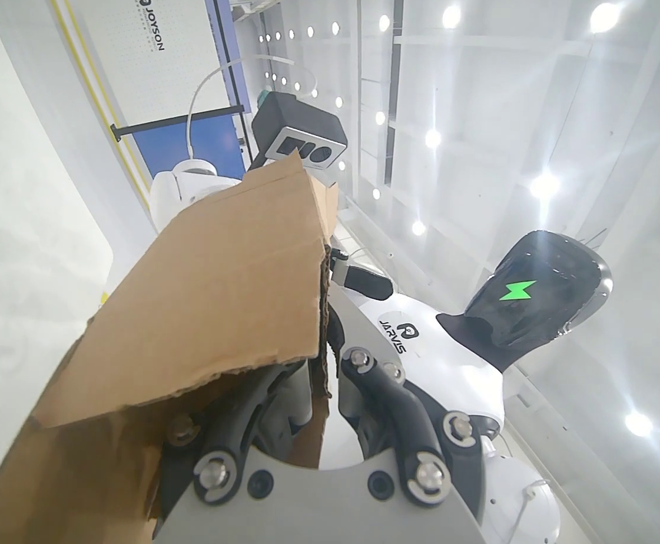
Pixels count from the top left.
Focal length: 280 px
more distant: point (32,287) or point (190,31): point (190,31)
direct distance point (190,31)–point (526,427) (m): 6.67
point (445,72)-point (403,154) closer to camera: point (445,72)
